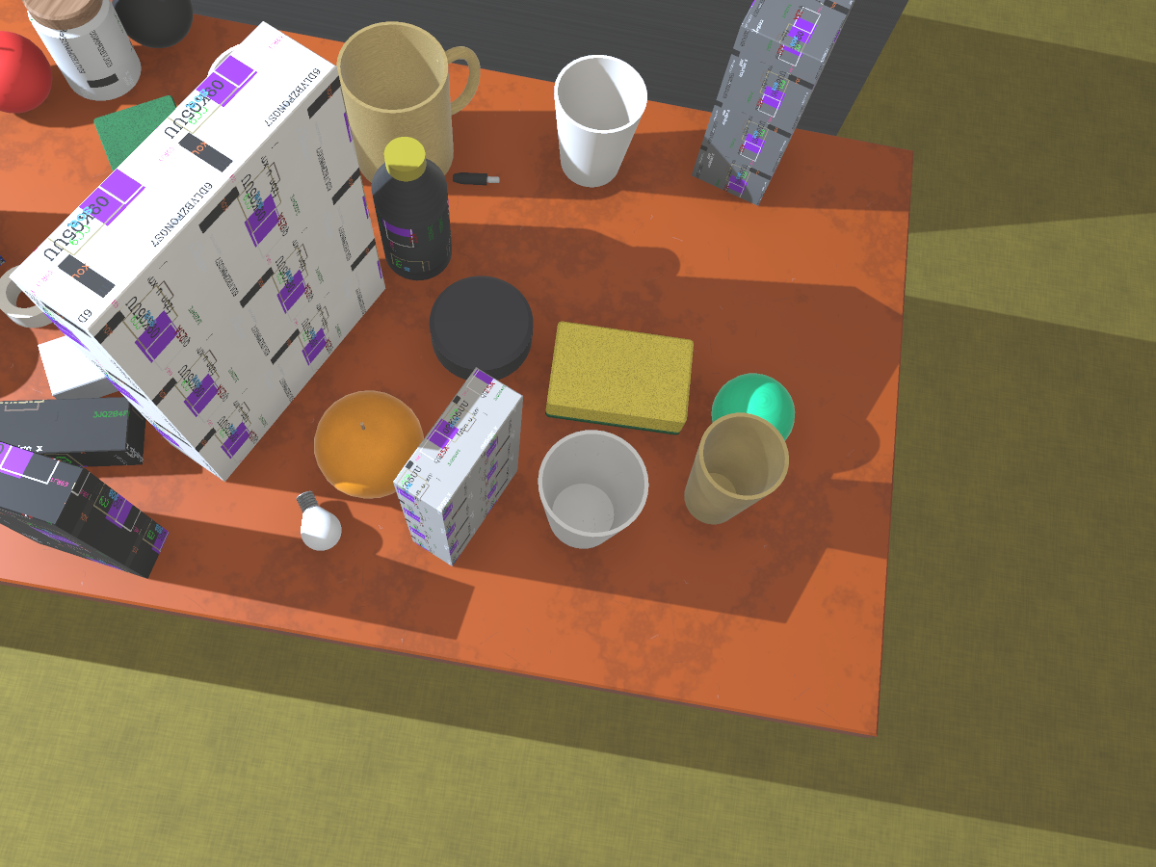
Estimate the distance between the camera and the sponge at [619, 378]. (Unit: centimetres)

81.6cm

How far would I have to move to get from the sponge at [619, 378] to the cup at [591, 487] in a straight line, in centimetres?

9.2cm

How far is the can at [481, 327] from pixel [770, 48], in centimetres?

30.7cm

